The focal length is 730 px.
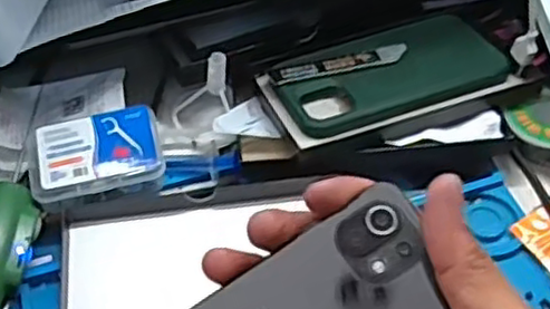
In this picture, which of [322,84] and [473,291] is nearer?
[473,291]

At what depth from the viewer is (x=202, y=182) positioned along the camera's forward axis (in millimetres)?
483

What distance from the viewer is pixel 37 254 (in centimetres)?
44.6

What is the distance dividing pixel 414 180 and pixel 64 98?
9.79 inches

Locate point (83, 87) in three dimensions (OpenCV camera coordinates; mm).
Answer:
(-138, -48, 511)

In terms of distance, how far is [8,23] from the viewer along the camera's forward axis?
16.86 inches

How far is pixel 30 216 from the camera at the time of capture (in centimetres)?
43.7

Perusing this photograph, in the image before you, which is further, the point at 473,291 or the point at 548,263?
the point at 548,263

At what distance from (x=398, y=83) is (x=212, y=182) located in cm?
14.0

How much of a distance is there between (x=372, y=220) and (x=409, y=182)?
0.180 m

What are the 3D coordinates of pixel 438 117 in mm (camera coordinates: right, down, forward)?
(106, -24, 495)

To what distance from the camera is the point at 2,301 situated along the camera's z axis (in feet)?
1.349

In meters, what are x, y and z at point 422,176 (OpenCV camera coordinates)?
(0.096, 0.014, 0.501)

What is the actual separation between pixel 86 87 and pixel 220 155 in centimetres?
11.2

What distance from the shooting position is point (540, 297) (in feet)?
1.475

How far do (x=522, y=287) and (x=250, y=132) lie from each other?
0.623ft

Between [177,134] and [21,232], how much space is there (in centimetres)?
13.9

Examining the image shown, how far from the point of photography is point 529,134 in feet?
1.627

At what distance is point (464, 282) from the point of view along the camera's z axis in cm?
29.4

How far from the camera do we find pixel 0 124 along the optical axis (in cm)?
49.8
